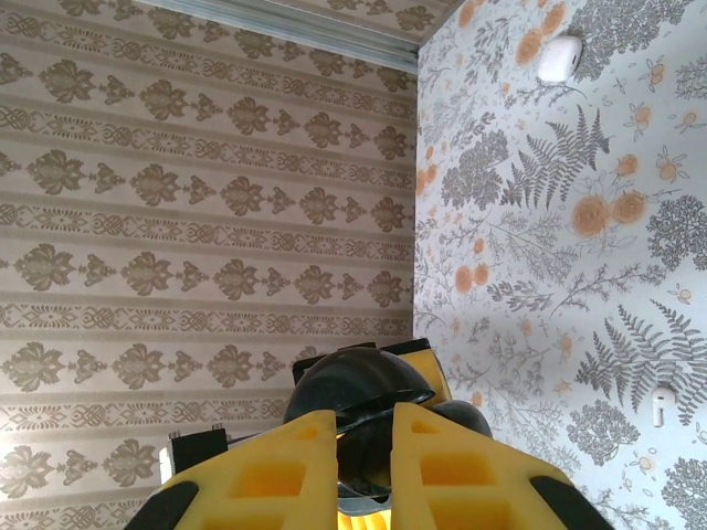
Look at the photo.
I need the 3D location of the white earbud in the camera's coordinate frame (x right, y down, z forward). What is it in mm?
243, 105, 337
